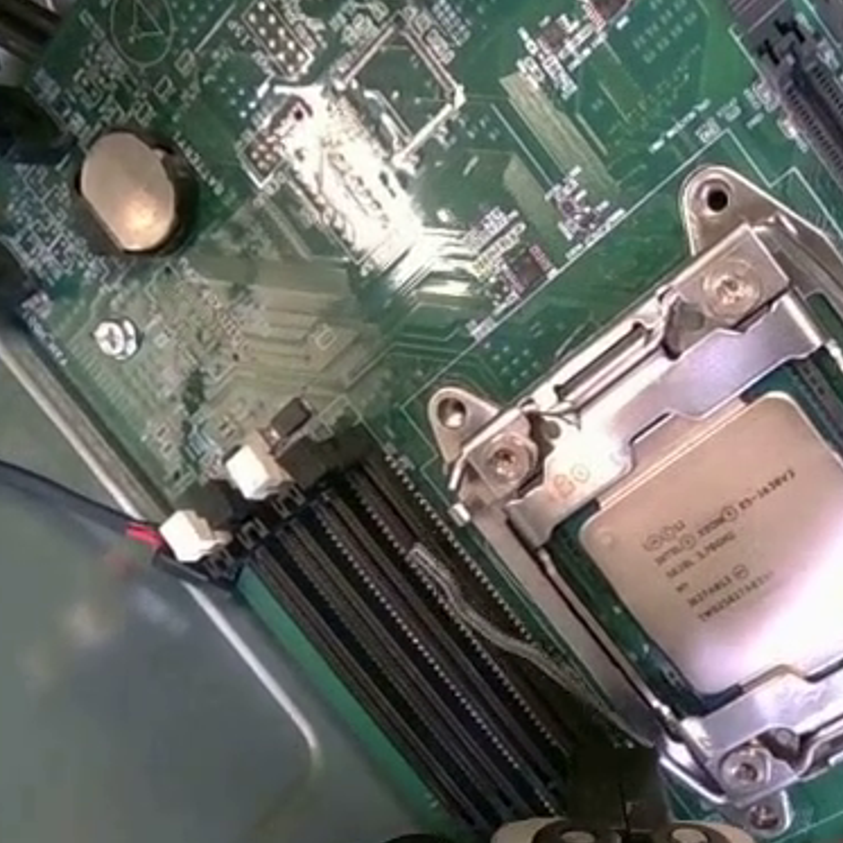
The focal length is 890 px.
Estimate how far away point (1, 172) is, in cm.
17.0
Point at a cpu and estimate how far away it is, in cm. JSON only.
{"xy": [737, 552], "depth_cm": 14.6}
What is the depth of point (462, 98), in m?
0.143
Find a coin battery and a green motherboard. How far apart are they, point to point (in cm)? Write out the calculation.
Coin battery: at (129, 190), depth: about 15.8 cm
Green motherboard: at (389, 240), depth: about 15.4 cm
Offset in the image plane: about 4.9 cm
Depth offset = 15.8 - 15.4 = 0.4 cm
Total distance = sqrt(offset in the image plane^2 + depth offset^2) = sqrt(4.9^2 + 0.4^2) = 4.9 cm
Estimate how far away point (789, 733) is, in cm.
15.6
